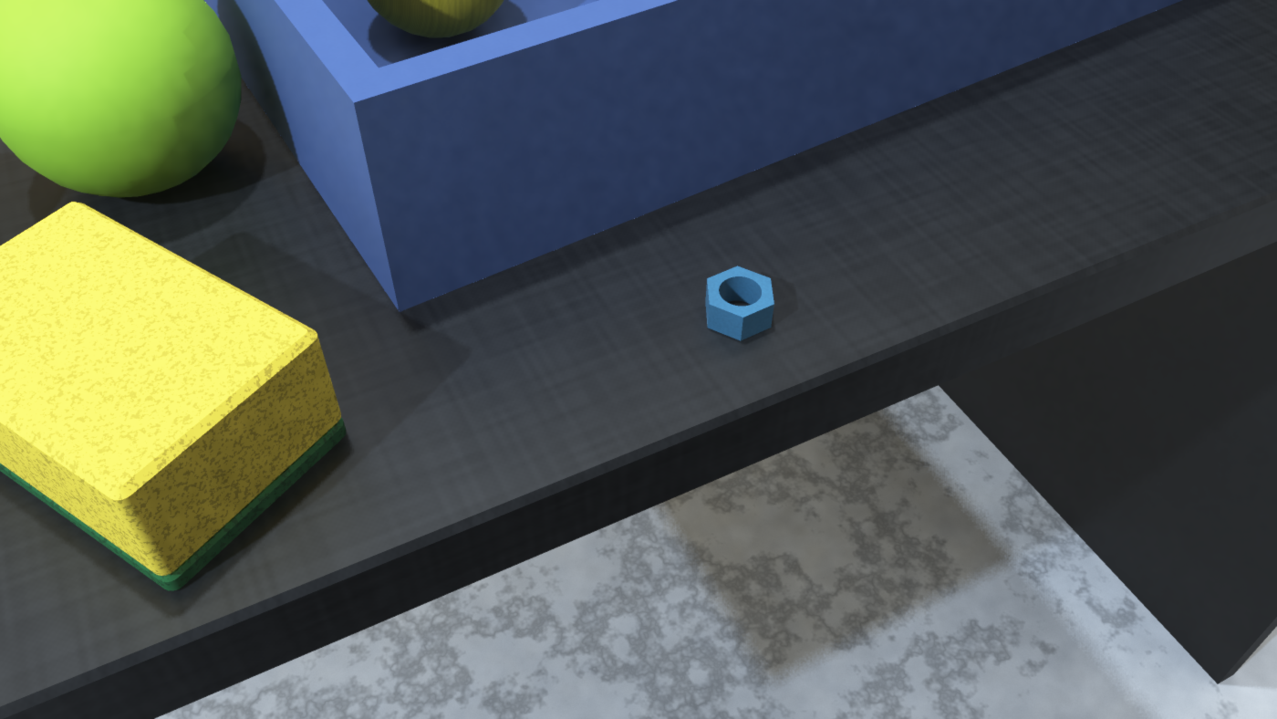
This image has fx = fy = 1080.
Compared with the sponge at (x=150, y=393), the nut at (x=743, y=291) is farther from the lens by 8 cm.
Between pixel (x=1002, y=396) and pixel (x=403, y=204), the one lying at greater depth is pixel (x=1002, y=396).
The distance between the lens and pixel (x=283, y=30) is 32 cm.
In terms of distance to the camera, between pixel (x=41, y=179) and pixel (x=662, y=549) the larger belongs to pixel (x=662, y=549).
